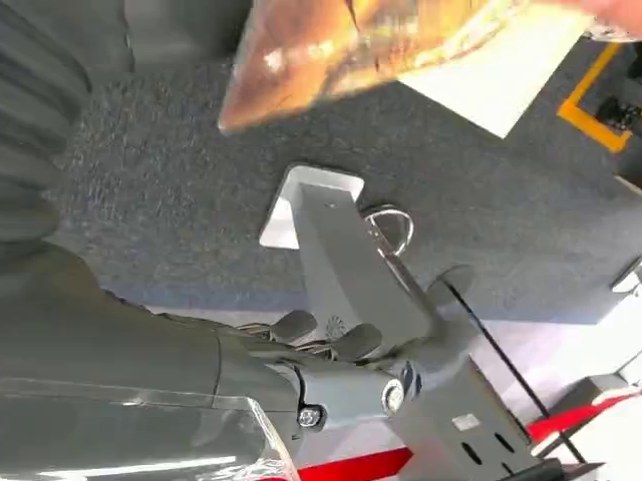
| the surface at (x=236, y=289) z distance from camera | 1.62m |
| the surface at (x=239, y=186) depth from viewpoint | 1.35m |
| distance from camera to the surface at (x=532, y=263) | 2.28m |
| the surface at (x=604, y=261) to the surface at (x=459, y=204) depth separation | 0.82m |
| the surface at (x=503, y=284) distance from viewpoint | 2.32m |
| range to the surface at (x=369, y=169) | 1.48m |
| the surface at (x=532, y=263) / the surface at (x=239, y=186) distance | 1.70m |
